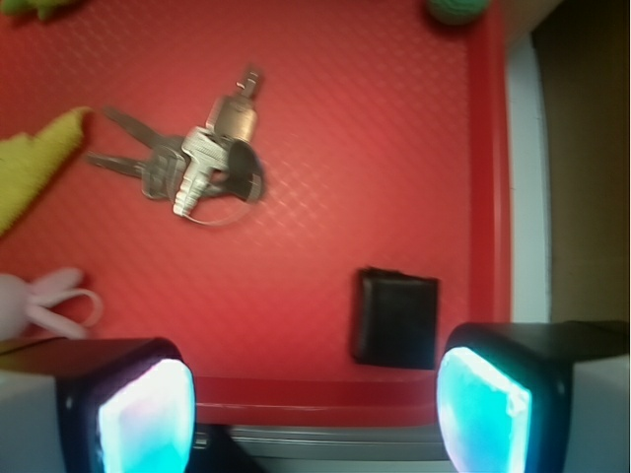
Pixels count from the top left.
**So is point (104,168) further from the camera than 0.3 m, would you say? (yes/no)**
no

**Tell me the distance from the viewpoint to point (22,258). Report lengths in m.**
0.194 m

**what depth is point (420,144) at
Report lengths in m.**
0.220 m

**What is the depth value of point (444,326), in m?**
0.208 m

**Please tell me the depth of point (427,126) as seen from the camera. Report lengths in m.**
0.221 m

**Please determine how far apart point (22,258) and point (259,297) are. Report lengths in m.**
0.154 m

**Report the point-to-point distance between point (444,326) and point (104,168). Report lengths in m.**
0.241 m

